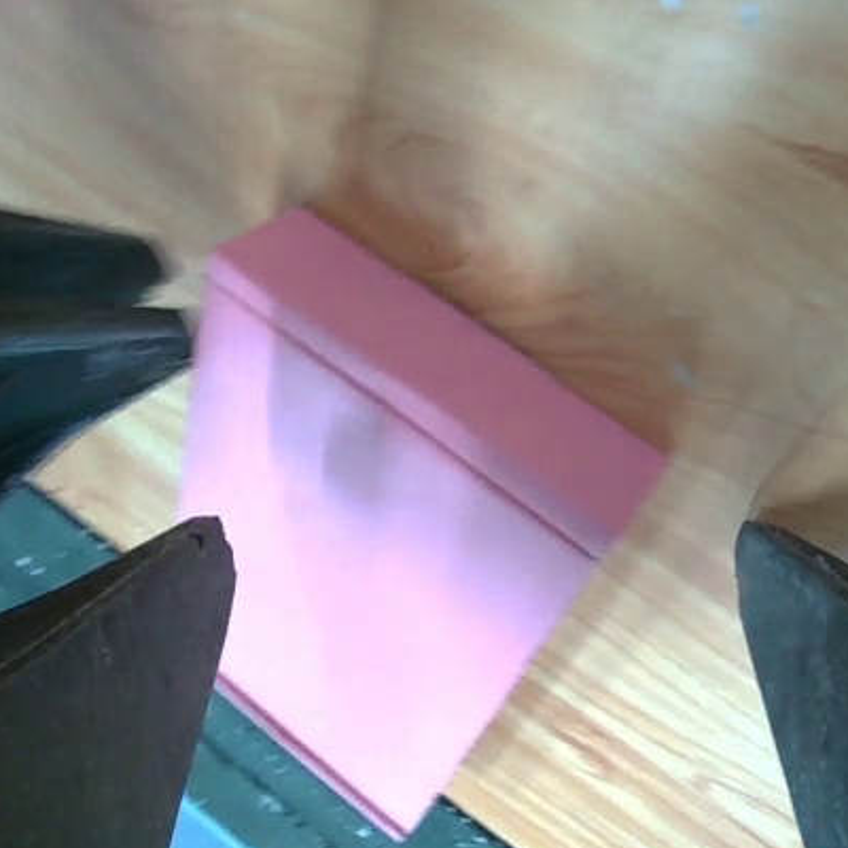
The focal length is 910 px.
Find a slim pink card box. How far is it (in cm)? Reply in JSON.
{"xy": [420, 486], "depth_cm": 15.0}
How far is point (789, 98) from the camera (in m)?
0.113
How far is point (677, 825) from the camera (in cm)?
20.1
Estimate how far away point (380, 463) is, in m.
0.152
